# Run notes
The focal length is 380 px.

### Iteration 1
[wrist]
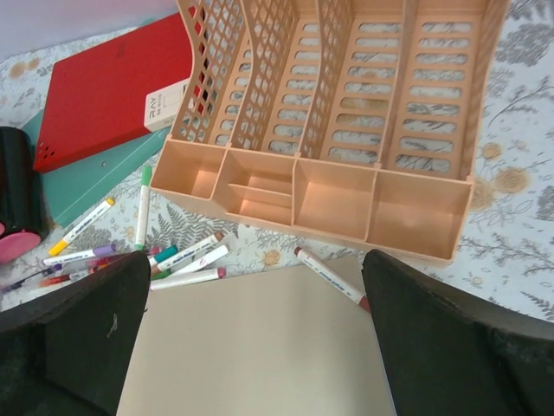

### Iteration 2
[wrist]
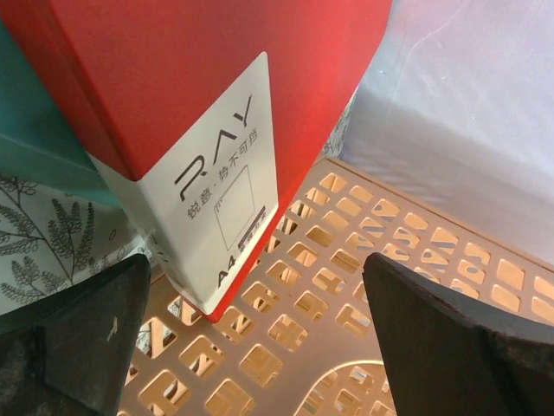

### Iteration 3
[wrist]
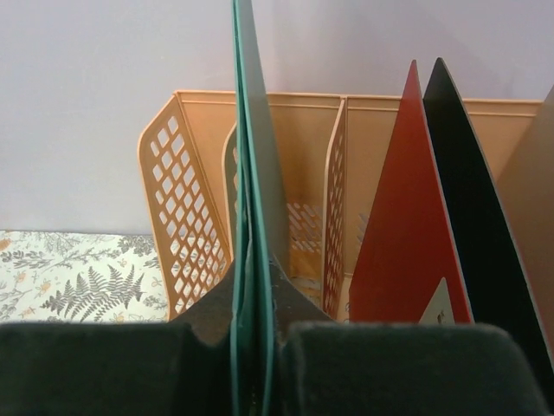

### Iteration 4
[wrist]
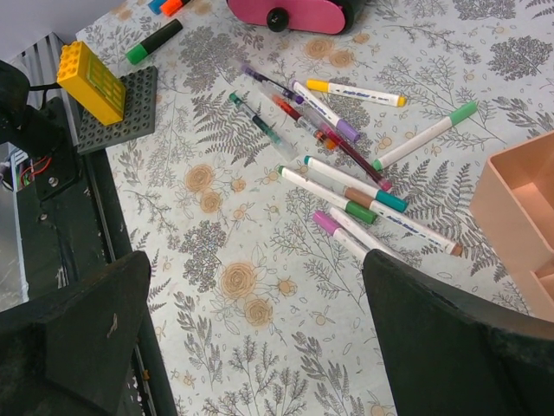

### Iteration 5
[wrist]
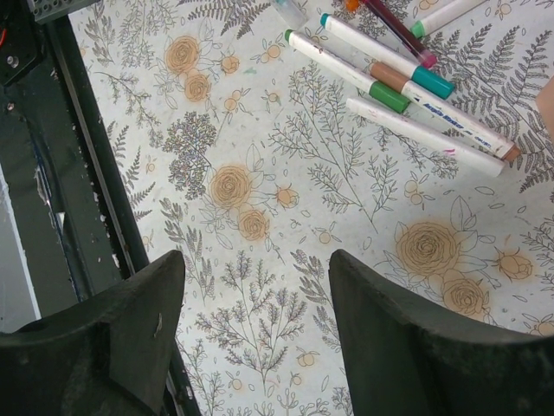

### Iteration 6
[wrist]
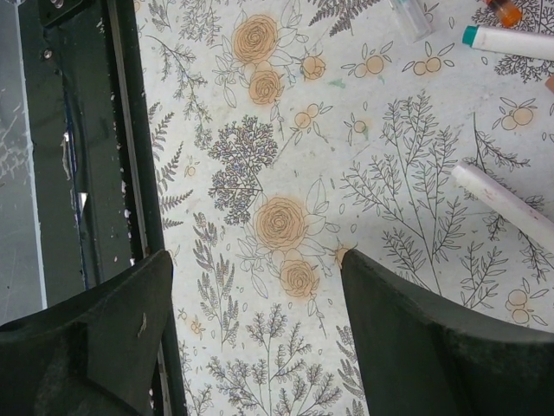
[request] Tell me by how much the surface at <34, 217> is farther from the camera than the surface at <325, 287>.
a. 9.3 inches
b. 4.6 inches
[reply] b
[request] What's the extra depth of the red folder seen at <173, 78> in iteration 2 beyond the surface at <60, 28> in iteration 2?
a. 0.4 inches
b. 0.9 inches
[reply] b
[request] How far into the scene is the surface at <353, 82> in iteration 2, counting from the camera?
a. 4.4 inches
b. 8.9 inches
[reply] b
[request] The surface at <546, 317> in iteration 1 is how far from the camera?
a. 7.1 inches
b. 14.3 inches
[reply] b
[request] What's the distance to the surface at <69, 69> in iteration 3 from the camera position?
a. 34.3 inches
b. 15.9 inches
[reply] b
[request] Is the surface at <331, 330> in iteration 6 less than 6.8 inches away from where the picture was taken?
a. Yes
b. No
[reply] b
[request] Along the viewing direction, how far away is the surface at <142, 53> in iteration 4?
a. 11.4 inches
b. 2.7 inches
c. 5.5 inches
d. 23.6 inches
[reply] d
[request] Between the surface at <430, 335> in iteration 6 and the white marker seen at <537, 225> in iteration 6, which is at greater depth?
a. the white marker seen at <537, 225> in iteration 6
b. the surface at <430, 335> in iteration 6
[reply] a
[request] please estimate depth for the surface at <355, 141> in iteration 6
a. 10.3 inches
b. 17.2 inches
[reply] a
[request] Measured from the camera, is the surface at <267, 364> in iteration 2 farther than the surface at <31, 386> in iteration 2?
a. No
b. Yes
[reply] b
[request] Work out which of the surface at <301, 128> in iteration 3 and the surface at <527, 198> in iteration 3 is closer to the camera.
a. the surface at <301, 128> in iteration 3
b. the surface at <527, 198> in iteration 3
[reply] b
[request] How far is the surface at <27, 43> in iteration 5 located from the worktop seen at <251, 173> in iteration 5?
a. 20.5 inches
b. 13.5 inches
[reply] b
